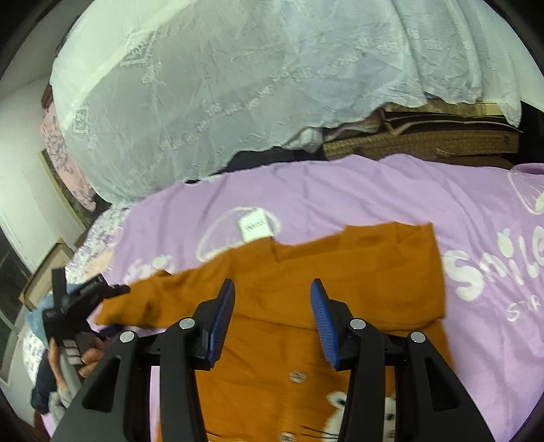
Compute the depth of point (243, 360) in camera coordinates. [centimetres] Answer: 19.2 centimetres
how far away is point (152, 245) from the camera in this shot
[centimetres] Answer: 43.4 centimetres
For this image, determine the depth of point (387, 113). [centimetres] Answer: 41.8 centimetres
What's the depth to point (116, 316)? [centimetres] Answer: 28.4 centimetres
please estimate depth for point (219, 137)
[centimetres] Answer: 58.3 centimetres
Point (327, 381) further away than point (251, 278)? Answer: no
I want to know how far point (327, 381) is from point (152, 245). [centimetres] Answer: 45.2 centimetres
